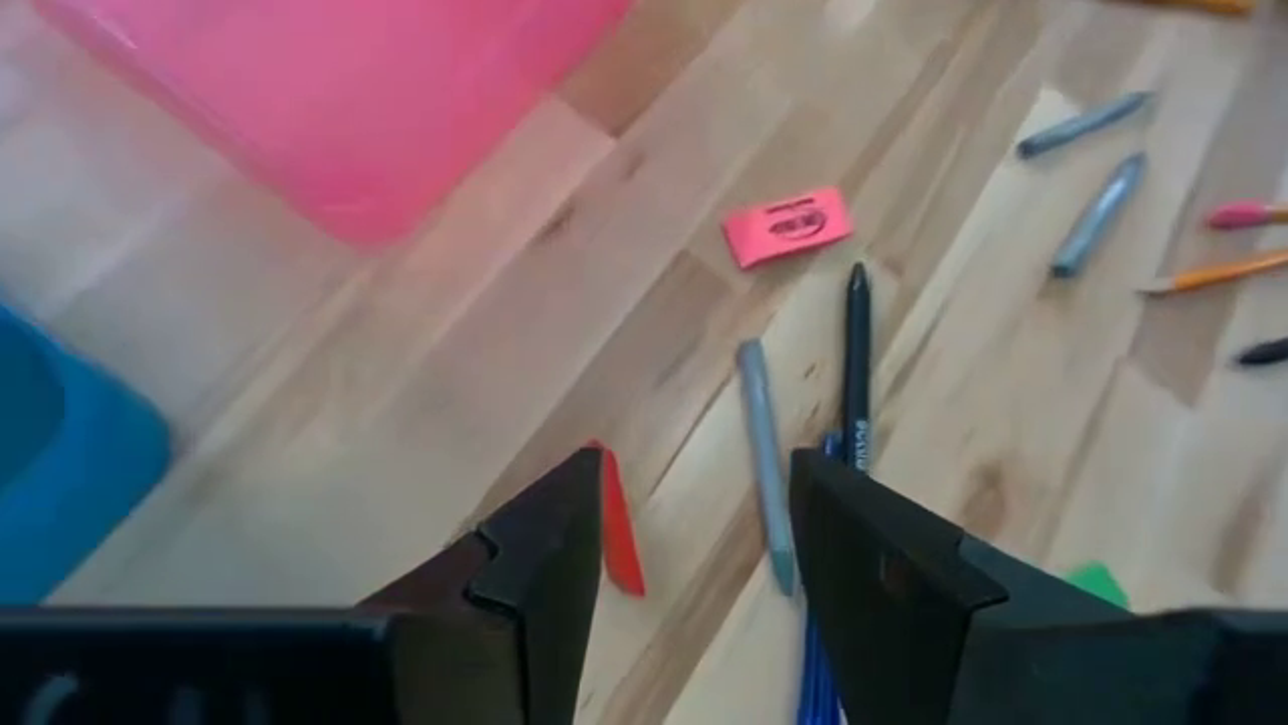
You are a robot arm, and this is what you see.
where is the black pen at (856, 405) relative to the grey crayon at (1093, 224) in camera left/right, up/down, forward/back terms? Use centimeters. 12.4 left; 7.8 down; 5.1 back
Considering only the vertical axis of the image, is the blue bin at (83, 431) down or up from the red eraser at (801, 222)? down
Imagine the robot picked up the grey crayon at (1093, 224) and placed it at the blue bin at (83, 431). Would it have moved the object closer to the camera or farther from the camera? closer
